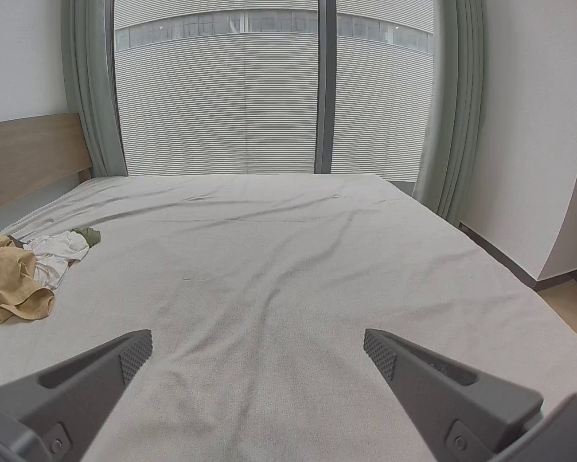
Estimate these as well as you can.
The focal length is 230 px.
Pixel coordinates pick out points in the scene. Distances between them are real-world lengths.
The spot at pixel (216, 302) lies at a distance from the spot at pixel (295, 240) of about 31.4 centimeters.
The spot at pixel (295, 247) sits 64.3 centimeters from the camera.
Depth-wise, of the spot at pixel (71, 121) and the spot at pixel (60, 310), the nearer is the spot at pixel (60, 310).
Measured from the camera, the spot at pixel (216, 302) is 44.1 centimeters away.
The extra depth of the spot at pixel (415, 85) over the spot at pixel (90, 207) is 47.0 centimeters.
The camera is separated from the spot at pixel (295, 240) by 68.1 centimeters.
